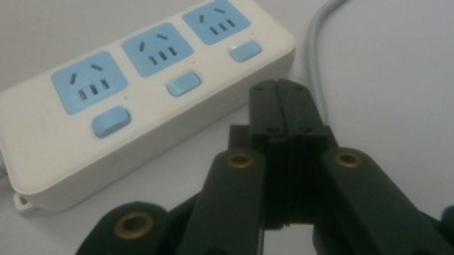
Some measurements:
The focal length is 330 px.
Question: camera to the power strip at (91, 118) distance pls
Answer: Looks like 16.7 centimeters.

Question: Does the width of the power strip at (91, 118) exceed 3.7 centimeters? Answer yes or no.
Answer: yes

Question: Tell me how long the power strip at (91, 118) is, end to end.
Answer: Around 16.4 centimeters long.

